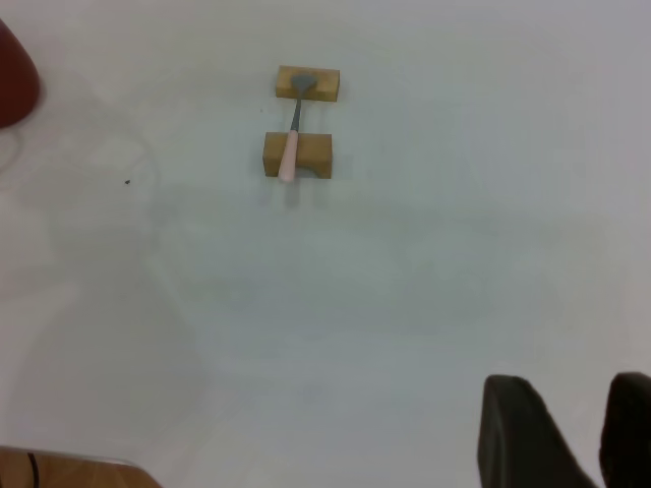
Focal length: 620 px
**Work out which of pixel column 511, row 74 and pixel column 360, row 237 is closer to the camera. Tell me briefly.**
Pixel column 360, row 237, it seems.

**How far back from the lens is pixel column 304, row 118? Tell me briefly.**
Estimated at 0.605 meters.

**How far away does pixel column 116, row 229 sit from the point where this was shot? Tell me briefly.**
0.541 meters.

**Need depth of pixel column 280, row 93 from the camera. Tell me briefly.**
Its depth is about 0.612 meters.

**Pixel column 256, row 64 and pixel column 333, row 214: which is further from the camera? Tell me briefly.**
Pixel column 256, row 64 is the more distant one.

